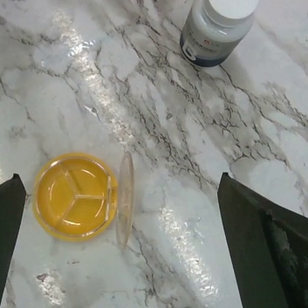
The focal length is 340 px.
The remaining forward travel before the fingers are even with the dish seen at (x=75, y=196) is 79 millimeters.
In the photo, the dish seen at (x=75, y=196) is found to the left of the gripper.
